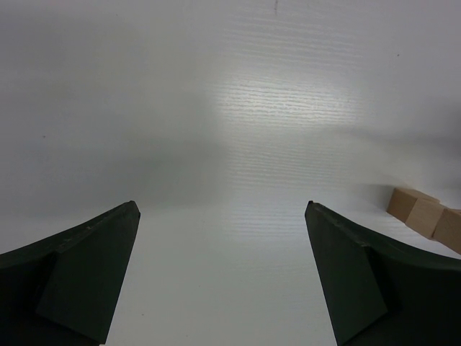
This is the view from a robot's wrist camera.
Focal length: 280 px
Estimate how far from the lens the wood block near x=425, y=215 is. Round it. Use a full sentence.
The wood block near x=425, y=215 sits 26 cm from the camera.
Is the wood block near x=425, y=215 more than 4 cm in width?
No.
